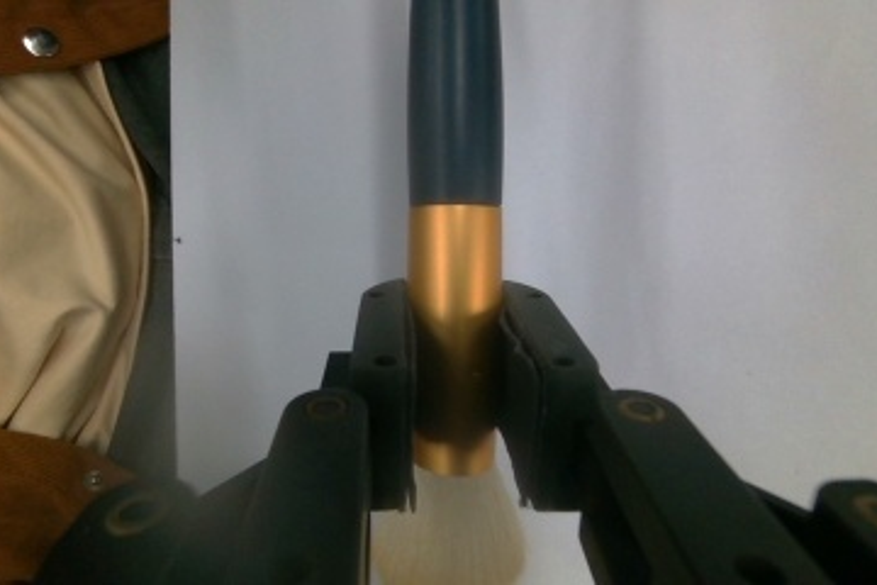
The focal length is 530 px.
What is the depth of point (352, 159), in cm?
17.3
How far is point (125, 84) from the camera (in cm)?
28.1
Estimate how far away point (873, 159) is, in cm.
15.1
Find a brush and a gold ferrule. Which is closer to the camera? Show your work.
Brush: pixel (451, 542), depth ≈ 16.1 cm
Gold ferrule: pixel (451, 230), depth ≈ 8.1 cm
Compare the depths: 8.1 < 16.1
Answer: gold ferrule
